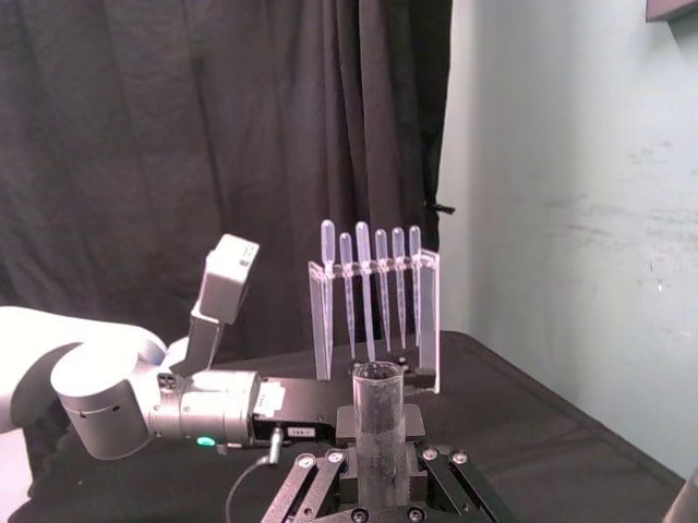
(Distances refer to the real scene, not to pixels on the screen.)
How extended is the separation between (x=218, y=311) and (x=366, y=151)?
2.401 ft

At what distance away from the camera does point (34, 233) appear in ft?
3.633

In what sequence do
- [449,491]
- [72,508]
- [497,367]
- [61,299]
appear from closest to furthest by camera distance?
[449,491] → [72,508] → [497,367] → [61,299]

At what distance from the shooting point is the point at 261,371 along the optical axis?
2.193 ft

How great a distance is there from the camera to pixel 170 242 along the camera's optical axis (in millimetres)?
1173

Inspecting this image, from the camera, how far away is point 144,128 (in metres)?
1.097

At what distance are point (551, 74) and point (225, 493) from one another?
975 millimetres

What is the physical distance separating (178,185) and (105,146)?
0.199 m

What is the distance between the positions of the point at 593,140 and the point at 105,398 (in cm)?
89.0

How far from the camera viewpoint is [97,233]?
1134 millimetres

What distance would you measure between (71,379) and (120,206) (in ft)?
3.123

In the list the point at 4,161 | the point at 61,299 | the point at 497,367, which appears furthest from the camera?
the point at 61,299

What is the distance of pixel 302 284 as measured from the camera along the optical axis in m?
1.247

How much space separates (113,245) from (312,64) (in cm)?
70.9

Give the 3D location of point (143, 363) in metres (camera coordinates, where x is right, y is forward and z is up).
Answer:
(-0.162, 0.330, -0.074)

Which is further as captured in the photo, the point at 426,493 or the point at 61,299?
the point at 61,299

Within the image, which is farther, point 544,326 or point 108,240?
point 108,240

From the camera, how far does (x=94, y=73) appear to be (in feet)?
3.446

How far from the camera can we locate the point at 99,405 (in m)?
0.306

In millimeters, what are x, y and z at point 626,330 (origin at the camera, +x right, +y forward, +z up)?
(508, 790, -116)

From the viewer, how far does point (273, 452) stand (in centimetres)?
31.6

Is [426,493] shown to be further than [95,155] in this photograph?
No

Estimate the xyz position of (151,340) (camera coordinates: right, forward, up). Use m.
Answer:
(-0.170, 0.361, -0.061)
